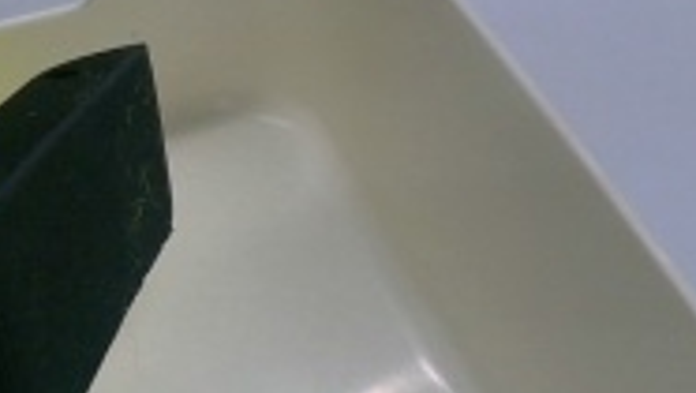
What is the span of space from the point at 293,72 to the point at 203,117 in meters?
0.032

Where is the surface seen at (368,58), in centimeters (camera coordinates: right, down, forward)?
(0.6, -3.8, 22.3)

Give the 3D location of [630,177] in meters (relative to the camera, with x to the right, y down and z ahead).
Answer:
(0.098, -0.006, 0.273)

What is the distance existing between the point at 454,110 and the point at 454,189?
2.2 cm

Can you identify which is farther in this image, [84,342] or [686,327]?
[686,327]

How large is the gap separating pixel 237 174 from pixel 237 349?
0.187 ft

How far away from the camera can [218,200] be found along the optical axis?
0.253m

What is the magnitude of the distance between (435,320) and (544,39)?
0.129 meters

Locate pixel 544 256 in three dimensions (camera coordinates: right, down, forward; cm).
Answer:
(4.5, 1.4, 18.0)

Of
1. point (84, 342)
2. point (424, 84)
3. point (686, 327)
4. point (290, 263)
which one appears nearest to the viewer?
point (84, 342)

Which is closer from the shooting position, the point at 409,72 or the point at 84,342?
the point at 84,342

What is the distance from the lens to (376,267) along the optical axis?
0.245 metres

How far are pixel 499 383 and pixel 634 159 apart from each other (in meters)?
0.107

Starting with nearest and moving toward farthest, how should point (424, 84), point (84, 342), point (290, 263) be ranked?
point (84, 342) < point (424, 84) < point (290, 263)

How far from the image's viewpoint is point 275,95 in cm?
26.6

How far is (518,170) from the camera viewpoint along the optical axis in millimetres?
180

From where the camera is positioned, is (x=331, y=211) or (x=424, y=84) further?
(x=331, y=211)

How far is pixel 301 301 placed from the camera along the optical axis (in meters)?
0.238

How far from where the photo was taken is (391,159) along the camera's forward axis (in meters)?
0.232

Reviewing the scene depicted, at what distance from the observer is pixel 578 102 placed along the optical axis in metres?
0.289

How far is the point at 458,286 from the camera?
0.723ft

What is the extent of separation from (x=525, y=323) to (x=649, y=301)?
45 millimetres

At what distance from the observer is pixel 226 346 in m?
0.229
